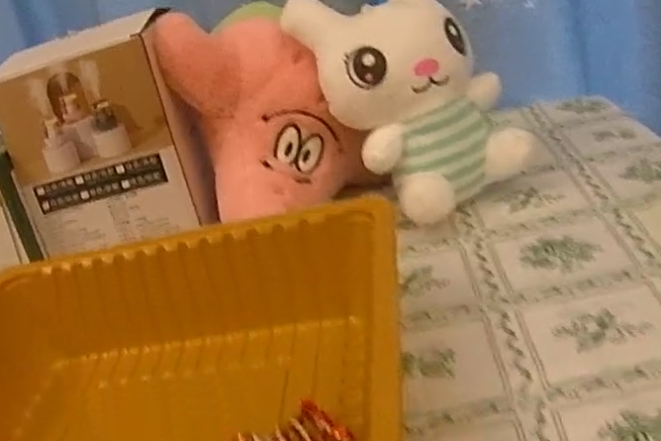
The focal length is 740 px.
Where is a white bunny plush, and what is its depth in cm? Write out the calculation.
Position in the image: (396, 80)
Endpoints: (364, 8), (473, 193)
Span in the image = sqrt((473 - 364)**2 + (193 - 8)**2) = 215 px
Actual span ~ 15.7 cm
Distance from the camera = focal length * actual span / span in the image = 740 * 15.7 / 215 = 54.0 cm
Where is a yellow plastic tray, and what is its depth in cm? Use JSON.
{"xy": [143, 353], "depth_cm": 47.3}
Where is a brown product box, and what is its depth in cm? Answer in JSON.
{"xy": [111, 165], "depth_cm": 54.6}
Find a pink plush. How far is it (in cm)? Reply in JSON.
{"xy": [275, 143], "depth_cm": 54.4}
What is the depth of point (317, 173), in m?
0.55
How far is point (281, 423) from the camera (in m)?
0.39
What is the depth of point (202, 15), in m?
0.77
